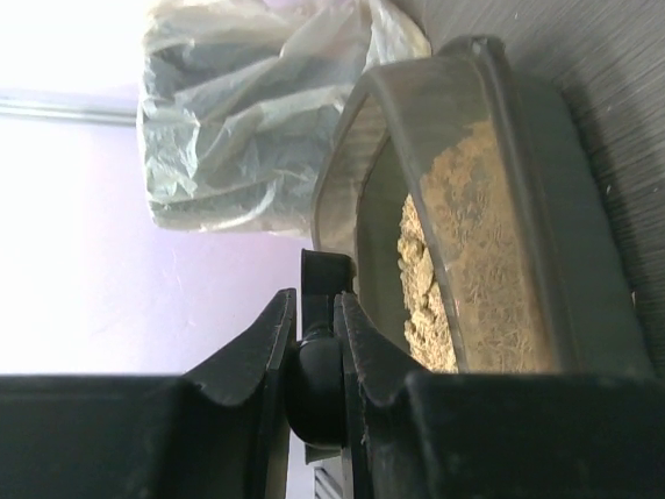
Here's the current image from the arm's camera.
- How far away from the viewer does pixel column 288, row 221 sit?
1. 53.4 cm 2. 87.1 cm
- 1
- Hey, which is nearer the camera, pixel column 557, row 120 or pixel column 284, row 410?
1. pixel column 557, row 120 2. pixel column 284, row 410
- 2
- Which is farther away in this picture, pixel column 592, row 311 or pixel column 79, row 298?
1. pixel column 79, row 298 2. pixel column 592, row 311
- 1
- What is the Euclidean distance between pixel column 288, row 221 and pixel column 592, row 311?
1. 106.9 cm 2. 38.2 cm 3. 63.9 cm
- 2
